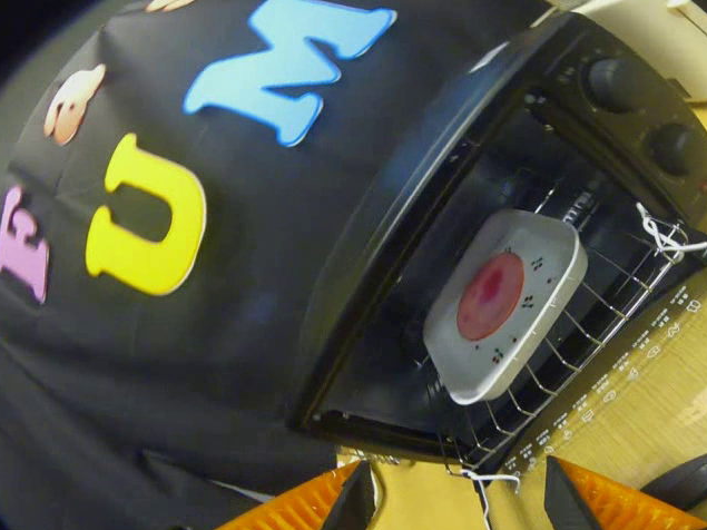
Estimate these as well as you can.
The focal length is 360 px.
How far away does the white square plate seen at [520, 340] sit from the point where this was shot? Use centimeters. Close to 18.7 cm.
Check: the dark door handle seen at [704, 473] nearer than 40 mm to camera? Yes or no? no
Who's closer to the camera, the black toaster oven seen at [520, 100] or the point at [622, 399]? It looks like the black toaster oven seen at [520, 100] is nearer.
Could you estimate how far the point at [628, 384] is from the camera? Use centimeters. Somewhere near 17.7 cm.
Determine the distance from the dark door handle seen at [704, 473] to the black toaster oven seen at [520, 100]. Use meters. 0.218 m or so.
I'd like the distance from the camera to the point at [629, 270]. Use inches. Approximately 7.4 in.
